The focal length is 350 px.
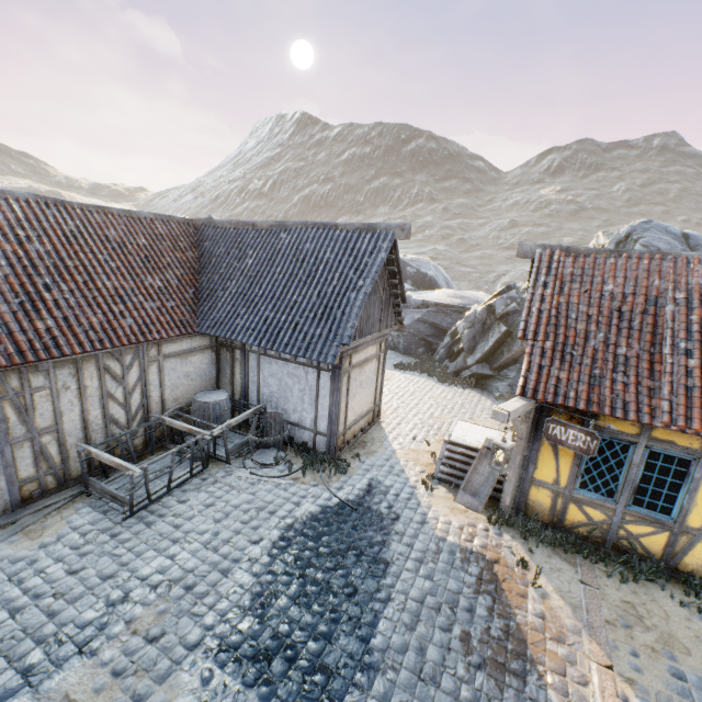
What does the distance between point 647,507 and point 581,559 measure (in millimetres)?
1556

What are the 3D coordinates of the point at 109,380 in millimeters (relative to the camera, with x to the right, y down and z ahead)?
(-5386, 647, 7816)

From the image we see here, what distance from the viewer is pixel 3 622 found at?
4.87 meters

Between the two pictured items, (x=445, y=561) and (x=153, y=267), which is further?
(x=153, y=267)

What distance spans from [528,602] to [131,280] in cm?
1086

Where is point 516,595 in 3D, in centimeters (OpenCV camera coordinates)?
(277, 410, 590)

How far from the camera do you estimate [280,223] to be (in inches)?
411

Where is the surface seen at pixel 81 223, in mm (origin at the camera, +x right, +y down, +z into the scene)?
(-6803, -3228, 8867)

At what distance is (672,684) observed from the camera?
4766 millimetres

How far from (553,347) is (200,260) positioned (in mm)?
10112

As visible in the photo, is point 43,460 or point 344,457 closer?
point 43,460

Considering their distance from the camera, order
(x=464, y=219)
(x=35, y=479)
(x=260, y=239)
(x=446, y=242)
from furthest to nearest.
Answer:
(x=464, y=219) > (x=446, y=242) > (x=260, y=239) > (x=35, y=479)

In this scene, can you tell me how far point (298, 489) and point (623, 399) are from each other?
671 centimetres

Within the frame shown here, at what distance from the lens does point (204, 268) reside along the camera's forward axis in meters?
10.9

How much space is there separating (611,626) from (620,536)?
1.86m

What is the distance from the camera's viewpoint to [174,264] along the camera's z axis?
10328mm

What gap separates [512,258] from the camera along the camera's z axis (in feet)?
190

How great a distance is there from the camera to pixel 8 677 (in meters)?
4.28

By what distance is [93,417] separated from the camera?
768 centimetres

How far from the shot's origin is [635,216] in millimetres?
71188

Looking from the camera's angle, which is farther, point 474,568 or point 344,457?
point 344,457

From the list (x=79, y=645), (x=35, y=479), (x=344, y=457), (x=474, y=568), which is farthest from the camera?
(x=344, y=457)

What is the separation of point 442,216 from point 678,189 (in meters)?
53.5
